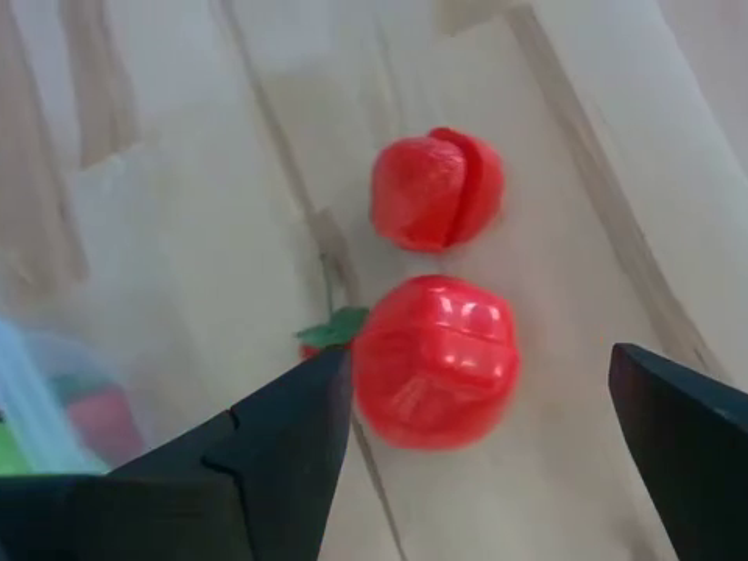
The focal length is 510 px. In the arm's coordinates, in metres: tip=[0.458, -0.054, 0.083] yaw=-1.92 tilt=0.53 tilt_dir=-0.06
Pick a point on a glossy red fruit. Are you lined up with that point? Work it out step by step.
Glossy red fruit: at (435, 343)
Spot straight below the gripper: (507, 362)
Error right in the image ~ -0.020 m
Error up in the image ~ 0.005 m
Image right, in the arm's axes = (cos(yaw), sin(yaw)) = (cos(-1.92), sin(-1.92)) = (-0.342, -0.940)
Image up, in the arm's axes = (-sin(yaw), cos(yaw)) = (0.940, -0.342)
Move = error right * image right + error up * image up = -0.020 * (-0.342, -0.940) + 0.005 * (0.940, -0.342) = (0.012, 0.017) m
Target = tip + move = (0.458, -0.054) + (0.012, 0.017) = (0.470, -0.037) m
Distance to move = sqrt(0.012**2 + 0.017**2) = 0.021 m
Lined up (within 0.02 m)? 0.021 >= 0.02, so no
